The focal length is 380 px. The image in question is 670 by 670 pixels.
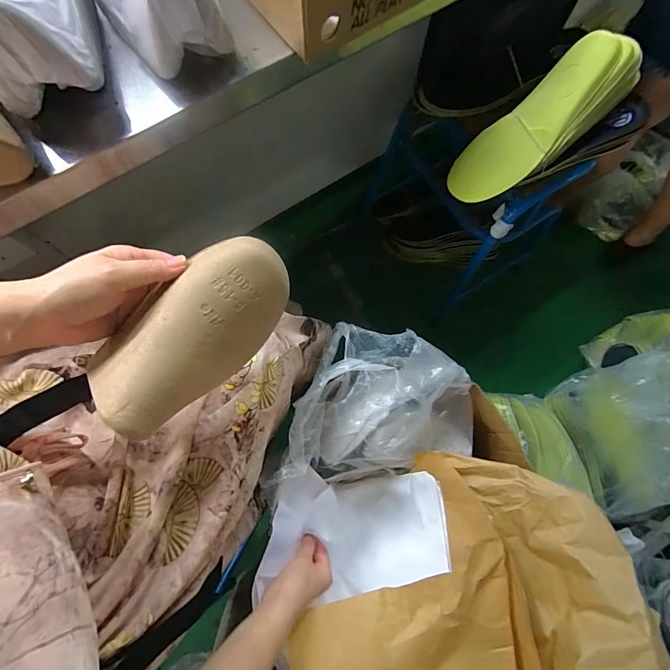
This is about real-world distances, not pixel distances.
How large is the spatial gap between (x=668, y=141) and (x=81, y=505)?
159.8 centimetres

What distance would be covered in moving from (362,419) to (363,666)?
11.83 inches

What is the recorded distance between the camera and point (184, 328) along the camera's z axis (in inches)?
12.21

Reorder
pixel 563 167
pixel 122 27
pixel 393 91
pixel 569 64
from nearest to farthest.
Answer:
pixel 122 27
pixel 569 64
pixel 563 167
pixel 393 91

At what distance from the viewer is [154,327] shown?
12.09 inches

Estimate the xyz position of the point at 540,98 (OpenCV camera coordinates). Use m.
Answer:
(0.318, -0.368, 0.591)

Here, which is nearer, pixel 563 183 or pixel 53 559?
pixel 53 559

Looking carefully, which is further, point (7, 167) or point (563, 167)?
point (563, 167)

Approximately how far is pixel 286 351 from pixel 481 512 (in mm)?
359

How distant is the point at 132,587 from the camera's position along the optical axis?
0.36m

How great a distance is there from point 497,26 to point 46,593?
5.028ft

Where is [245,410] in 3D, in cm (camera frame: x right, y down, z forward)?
(-10.8, 9.1, 45.5)

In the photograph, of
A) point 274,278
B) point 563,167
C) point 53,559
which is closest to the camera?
point 53,559

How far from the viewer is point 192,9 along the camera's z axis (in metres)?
0.35

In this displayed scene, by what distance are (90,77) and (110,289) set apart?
8.93 inches

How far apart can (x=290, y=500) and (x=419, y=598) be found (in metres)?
0.23

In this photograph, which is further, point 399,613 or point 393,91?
point 393,91

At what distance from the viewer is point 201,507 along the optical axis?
416 mm

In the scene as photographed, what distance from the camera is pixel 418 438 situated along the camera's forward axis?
0.62 metres

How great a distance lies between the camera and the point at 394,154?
1.04m

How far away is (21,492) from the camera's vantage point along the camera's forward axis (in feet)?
0.81

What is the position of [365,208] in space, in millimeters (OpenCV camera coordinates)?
(88, -368, 1111)

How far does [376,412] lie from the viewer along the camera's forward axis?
0.60m
